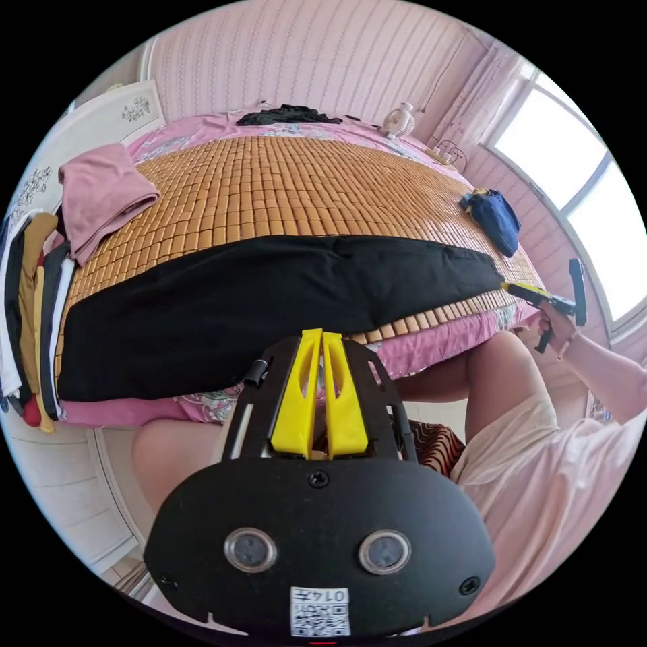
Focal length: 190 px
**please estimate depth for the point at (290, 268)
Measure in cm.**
26.0 centimetres

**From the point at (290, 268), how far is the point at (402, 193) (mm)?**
514 millimetres

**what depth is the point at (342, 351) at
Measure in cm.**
10.4 centimetres

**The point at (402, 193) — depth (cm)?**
48.6 centimetres

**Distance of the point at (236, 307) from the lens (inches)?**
8.7 inches

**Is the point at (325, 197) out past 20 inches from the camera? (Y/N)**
N

